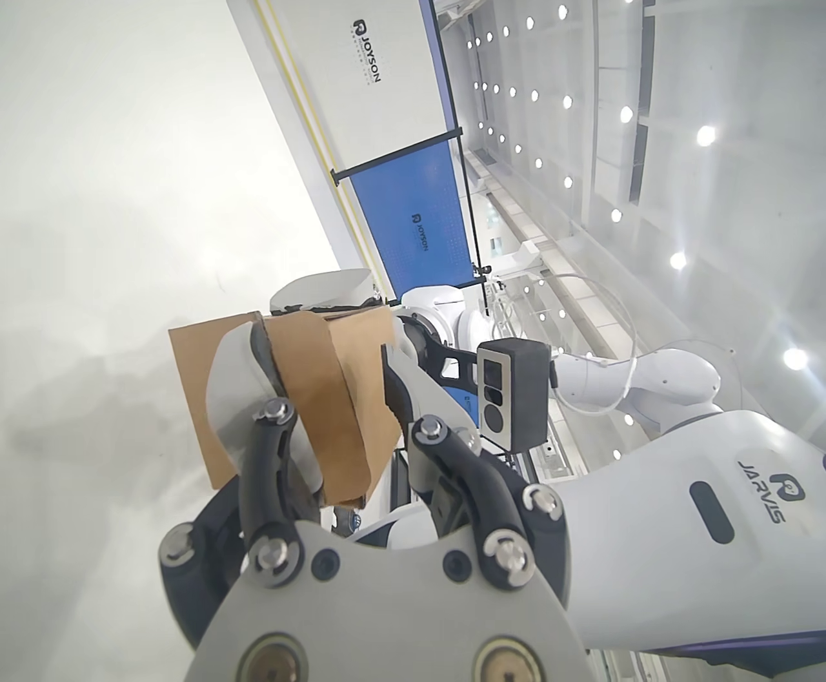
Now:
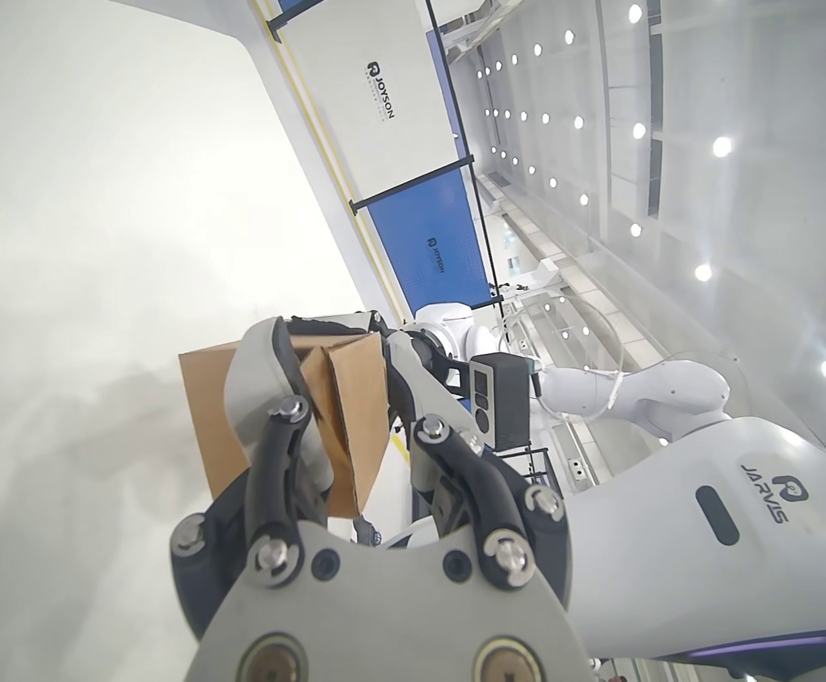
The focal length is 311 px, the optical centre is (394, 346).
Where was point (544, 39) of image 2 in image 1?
[537, 12]
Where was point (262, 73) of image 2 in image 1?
[237, 24]
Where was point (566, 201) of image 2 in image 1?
[551, 182]
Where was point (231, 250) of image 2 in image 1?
[193, 213]
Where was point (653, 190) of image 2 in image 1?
[636, 177]
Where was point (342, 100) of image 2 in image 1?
[325, 60]
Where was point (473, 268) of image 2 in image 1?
[457, 248]
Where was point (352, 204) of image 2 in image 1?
[334, 173]
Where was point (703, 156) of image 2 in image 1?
[686, 144]
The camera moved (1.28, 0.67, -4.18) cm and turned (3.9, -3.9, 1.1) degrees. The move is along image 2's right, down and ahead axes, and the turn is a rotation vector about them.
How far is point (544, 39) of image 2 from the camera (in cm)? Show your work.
Same point in image 1: (537, 12)
Lens distortion: too large to triangulate
Estimated depth ≈ 485.4 cm
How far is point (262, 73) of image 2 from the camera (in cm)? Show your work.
Same point in image 1: (237, 24)
Lens distortion: too large to triangulate
Estimated depth ≈ 185.7 cm
